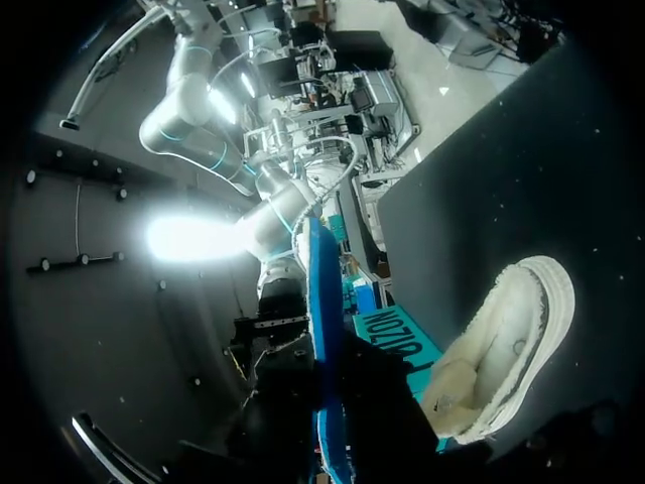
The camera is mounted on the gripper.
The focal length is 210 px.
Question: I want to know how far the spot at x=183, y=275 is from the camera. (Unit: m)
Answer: 1.888 metres

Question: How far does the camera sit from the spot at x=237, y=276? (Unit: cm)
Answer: 296.8 centimetres

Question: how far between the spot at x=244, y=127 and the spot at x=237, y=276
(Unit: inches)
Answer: 114.2 inches

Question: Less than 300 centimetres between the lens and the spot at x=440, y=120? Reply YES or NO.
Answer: YES

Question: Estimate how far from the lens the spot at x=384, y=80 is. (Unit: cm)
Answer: 135.1 centimetres

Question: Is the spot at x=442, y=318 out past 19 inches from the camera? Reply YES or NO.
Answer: NO

